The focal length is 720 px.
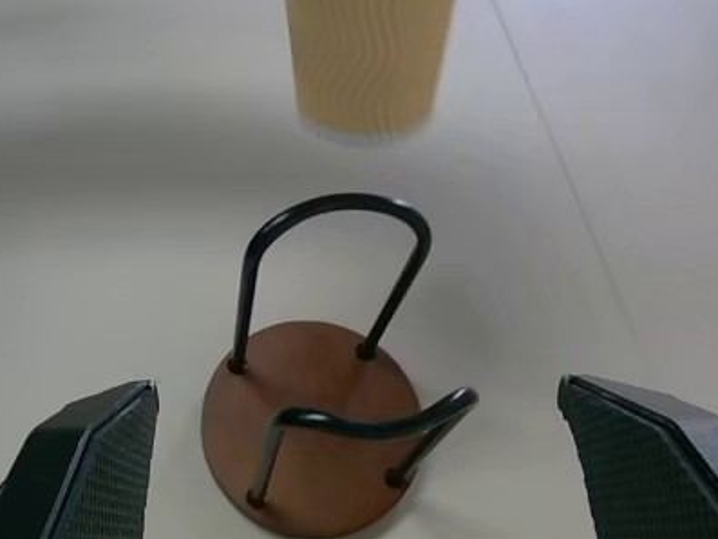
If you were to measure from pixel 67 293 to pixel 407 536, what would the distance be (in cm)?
19.5

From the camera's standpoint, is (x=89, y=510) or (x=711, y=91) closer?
(x=89, y=510)

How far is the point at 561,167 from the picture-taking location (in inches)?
17.70

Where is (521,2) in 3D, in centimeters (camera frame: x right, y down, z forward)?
(11.1, -18.3, 51.8)

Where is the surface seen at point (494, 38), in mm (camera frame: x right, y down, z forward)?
(88, -152, 496)

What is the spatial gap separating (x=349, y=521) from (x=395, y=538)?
0.89 inches

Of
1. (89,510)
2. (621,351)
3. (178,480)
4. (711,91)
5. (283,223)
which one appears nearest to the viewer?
(89,510)

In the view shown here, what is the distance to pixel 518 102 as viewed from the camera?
18.51 inches

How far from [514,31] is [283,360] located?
296 millimetres

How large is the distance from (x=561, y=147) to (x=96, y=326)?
29.7 centimetres

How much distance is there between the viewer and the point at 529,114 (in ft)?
1.529

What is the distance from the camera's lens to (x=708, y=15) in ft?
1.807

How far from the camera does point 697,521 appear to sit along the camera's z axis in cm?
7.4

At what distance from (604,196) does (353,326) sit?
0.184 metres

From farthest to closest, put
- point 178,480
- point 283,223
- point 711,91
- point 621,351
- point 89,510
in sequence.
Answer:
point 711,91
point 621,351
point 178,480
point 283,223
point 89,510

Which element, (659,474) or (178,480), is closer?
(659,474)

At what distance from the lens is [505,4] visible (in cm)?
51.4

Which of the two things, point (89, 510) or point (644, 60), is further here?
point (644, 60)

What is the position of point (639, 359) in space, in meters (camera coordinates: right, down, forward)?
(0.147, 0.048, 0.391)

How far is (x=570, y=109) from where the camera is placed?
476 millimetres

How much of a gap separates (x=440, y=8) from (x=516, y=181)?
18.8 centimetres

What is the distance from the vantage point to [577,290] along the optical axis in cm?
40.5

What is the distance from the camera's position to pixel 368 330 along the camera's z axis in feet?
1.190
